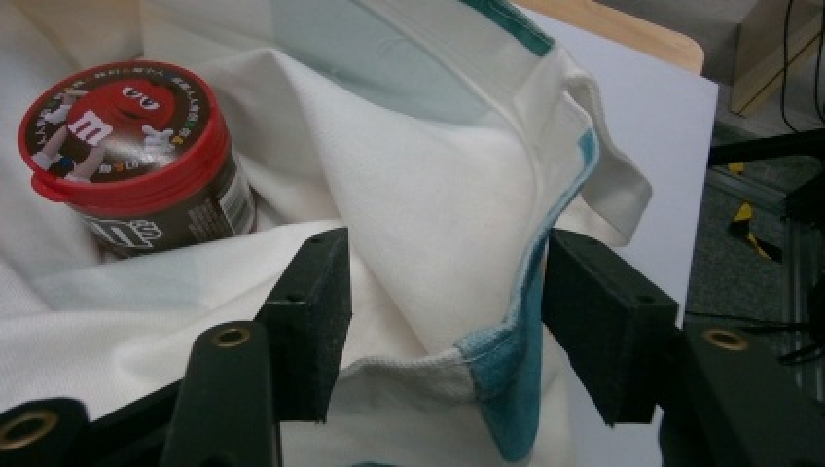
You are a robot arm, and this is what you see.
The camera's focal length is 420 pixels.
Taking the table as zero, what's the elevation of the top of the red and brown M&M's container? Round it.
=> 0.07m
